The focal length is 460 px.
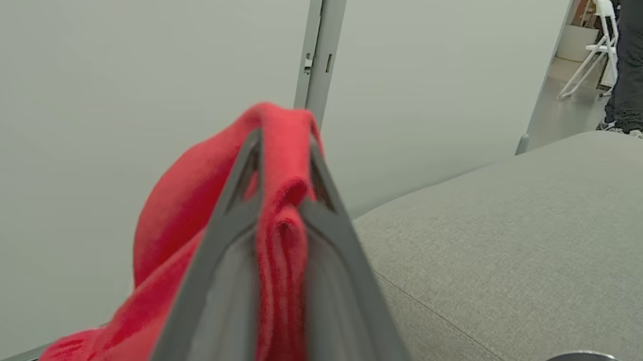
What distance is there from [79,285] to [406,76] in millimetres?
729

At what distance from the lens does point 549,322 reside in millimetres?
485

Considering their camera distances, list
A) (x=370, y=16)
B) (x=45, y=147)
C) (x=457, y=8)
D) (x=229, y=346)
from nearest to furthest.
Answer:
(x=229, y=346)
(x=45, y=147)
(x=370, y=16)
(x=457, y=8)

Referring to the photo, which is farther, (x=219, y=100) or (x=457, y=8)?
(x=457, y=8)

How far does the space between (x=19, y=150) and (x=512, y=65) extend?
47.88 inches

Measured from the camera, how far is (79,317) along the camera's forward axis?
0.665 metres

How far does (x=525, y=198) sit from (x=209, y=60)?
0.499 metres

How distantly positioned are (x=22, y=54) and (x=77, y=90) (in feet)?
0.249

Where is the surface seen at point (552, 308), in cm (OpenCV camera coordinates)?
(22.7, 12.5, 50.1)

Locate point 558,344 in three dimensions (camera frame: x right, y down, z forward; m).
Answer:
(0.216, 0.148, 0.466)

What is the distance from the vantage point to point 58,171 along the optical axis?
545 mm

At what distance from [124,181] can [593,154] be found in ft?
2.903

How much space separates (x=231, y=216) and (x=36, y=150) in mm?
543

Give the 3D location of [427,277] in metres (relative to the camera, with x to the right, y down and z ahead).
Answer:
(0.113, 0.103, 0.532)

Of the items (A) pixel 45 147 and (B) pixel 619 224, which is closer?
(A) pixel 45 147

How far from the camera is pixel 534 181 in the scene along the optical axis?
0.783m

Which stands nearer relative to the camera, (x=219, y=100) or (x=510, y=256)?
(x=510, y=256)

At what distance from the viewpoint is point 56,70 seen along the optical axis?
0.489m

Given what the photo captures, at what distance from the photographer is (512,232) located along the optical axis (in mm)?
612

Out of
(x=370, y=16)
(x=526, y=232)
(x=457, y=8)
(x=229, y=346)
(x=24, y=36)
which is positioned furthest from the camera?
(x=457, y=8)

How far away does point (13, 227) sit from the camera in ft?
1.760

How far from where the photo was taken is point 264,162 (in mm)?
90

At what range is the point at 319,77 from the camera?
2.652 feet
